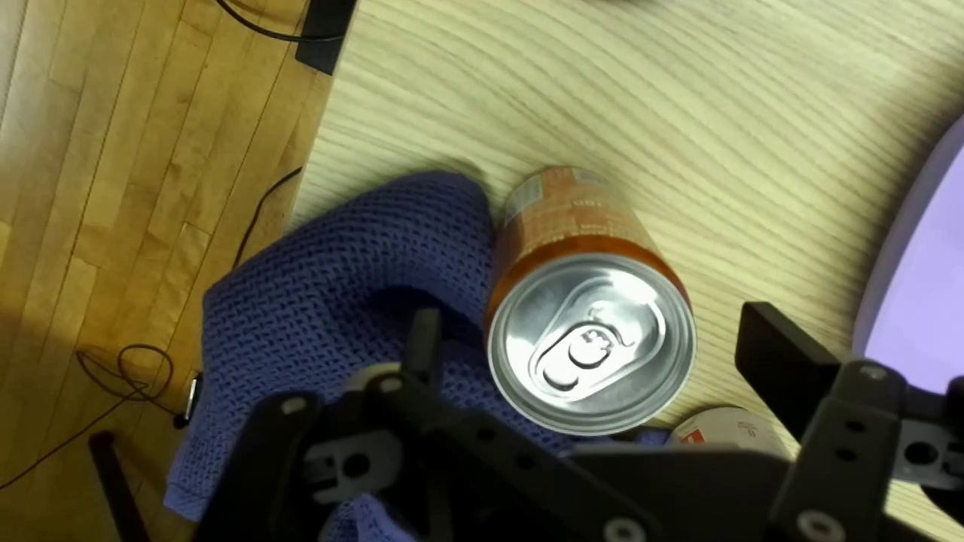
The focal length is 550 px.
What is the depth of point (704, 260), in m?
0.238
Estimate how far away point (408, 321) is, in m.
0.229
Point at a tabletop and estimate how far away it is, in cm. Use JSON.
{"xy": [422, 98], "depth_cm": 22.2}
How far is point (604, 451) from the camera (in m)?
0.100
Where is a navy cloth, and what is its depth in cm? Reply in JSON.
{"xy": [346, 279], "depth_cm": 21.1}
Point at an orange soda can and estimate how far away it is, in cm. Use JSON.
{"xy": [587, 301], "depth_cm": 13.9}
